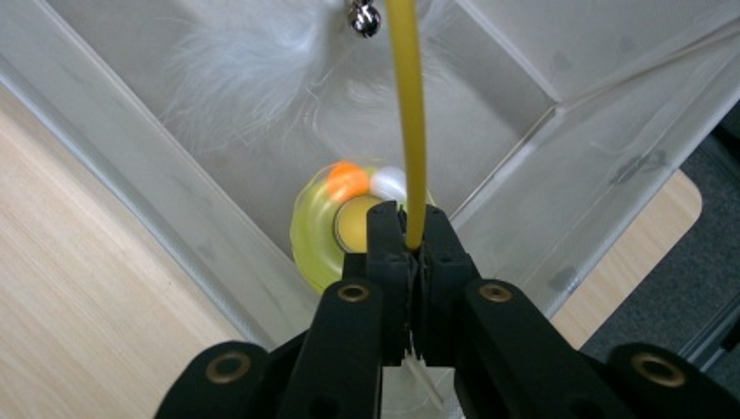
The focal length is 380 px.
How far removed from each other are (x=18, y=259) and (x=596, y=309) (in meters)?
0.495

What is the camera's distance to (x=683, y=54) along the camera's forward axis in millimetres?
215

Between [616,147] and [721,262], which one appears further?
[721,262]

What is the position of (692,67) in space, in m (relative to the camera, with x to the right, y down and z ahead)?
(0.165, -0.073, 0.193)

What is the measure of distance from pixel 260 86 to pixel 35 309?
262 mm

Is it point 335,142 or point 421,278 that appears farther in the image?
point 335,142

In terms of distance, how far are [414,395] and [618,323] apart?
3.479ft

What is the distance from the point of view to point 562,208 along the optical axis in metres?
0.189

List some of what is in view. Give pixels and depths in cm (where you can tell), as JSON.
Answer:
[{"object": "orange ball", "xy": [348, 182], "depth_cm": 17.7}, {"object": "small bell", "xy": [365, 16]}, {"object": "white ball", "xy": [390, 182]}, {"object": "white feather", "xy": [243, 60], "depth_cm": 33.0}]

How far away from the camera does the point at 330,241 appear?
17.7 centimetres

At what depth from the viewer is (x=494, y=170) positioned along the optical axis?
33.4 cm

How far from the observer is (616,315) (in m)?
0.978

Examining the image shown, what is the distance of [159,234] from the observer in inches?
5.09

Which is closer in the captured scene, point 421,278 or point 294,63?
point 421,278

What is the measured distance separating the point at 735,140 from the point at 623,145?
1.207m

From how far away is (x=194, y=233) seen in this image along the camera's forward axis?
0.567ft

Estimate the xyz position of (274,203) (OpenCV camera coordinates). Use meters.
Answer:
(-0.080, -0.005, 0.323)

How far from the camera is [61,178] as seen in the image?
318 mm
